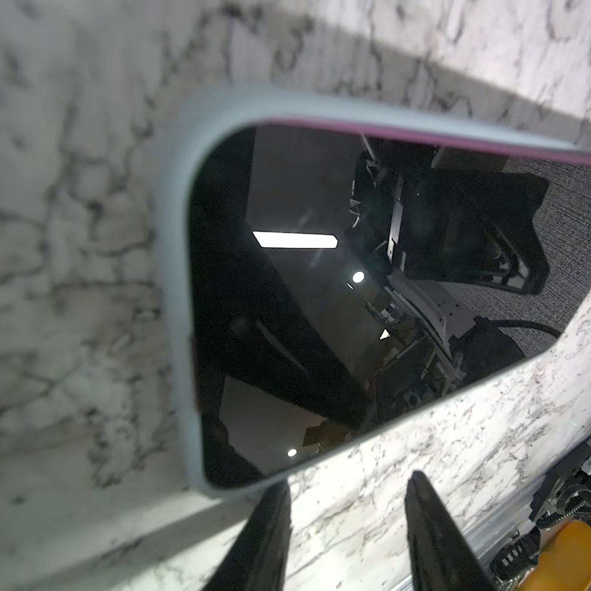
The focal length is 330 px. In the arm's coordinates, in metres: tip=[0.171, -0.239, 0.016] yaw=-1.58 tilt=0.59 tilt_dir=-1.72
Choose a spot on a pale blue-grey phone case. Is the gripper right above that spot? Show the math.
Pale blue-grey phone case: pixel (178, 307)
Spot straight below the gripper: (321, 462)
Error right in the picture ≈ -0.027 m
Error up in the picture ≈ 0.063 m
Picture right, in the arm's axes = (cos(yaw), sin(yaw)) = (cos(-1.58), sin(-1.58)) = (-0.009, -1.000)
Picture up, in the arm's axes = (-sin(yaw), cos(yaw)) = (1.000, -0.009)
Move = error right * picture right + error up * picture up = -0.027 * (-0.009, -1.000) + 0.063 * (1.000, -0.009) = (0.063, 0.026) m
Target = tip + move = (0.171, -0.239) + (0.063, 0.026) = (0.234, -0.213) m
Length of the move = sqrt(0.063^2 + 0.026^2) = 0.068 m
Lined up (within 0.02 m)? 0.068 >= 0.02, so no
